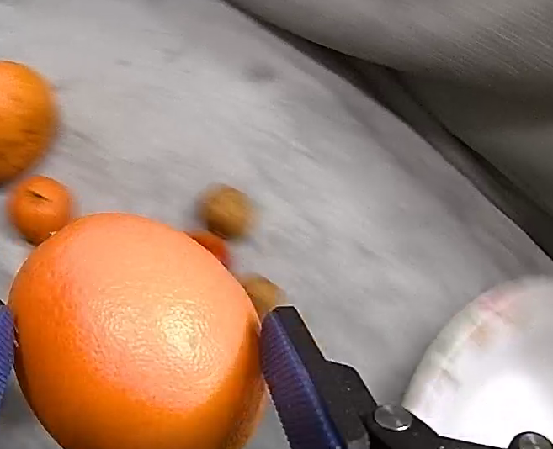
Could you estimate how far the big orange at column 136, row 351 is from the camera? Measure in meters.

0.101 m from the camera.

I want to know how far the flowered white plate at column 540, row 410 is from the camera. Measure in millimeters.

I'd estimate 253 mm.

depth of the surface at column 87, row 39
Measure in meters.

Roughly 0.334 m.

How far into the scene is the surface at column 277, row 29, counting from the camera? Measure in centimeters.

Looks like 34.4 cm.

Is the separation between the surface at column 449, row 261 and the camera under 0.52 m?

Yes.

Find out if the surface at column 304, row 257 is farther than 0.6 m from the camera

No.

